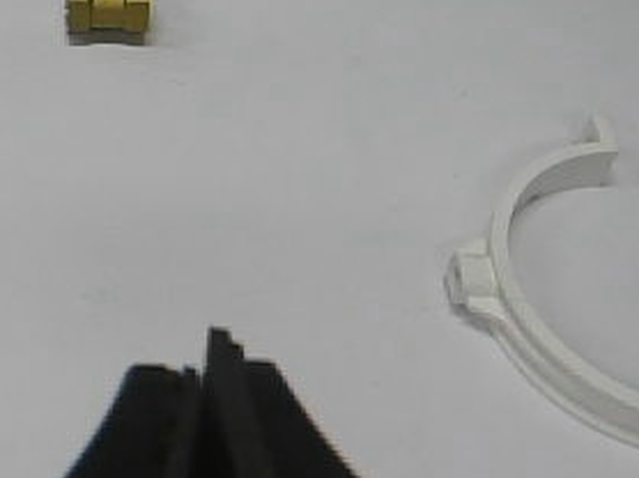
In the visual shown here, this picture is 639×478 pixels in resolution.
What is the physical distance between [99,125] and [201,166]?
0.142 ft

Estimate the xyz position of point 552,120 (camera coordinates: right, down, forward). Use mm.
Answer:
(95, -49, 474)

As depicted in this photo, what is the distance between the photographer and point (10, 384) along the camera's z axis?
355mm

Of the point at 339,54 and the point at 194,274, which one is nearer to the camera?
the point at 194,274

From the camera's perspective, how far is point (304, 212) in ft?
1.38

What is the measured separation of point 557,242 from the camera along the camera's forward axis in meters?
0.43

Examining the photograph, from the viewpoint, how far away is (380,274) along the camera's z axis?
0.41m

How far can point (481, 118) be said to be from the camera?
468 mm

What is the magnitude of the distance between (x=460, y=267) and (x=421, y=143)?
72 mm

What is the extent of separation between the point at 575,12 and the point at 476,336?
0.19 metres

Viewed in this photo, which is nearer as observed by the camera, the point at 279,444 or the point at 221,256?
the point at 279,444

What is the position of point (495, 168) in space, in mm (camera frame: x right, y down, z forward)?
(68, -28, 451)

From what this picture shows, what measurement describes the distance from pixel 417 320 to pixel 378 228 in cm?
4.1

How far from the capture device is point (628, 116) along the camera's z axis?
1.581 ft

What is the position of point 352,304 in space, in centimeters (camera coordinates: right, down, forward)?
(1.1, 2.3, 39.9)

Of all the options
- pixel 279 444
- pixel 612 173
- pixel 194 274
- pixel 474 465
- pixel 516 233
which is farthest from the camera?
pixel 612 173

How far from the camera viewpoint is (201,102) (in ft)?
1.46

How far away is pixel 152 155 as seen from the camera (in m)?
0.42

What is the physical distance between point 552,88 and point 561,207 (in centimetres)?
6.5

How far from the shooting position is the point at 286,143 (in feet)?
1.45

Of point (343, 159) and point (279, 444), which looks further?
point (343, 159)

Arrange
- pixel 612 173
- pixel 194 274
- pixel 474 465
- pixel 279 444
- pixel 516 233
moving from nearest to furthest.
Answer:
pixel 279 444, pixel 474 465, pixel 194 274, pixel 516 233, pixel 612 173

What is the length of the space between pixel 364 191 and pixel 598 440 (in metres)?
0.12
